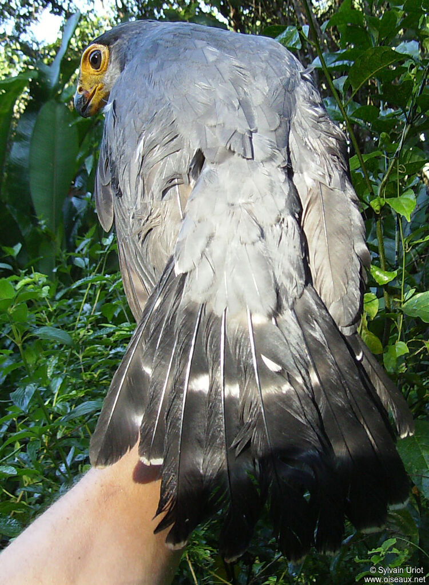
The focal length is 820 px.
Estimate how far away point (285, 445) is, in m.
0.498
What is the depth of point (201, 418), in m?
0.507
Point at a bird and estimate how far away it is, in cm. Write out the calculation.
Position in the image: (238, 290)
Edge pixels: (177, 24), (300, 557)
Apparent size = sqrt((300 - 177)**2 + (557 - 24)**2) = 547 px
True size ~ 35.0 cm
Depth = focal length * true size / apparent size = 820 * 35.0 / 547 = 52.5 cm
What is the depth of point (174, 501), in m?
0.492
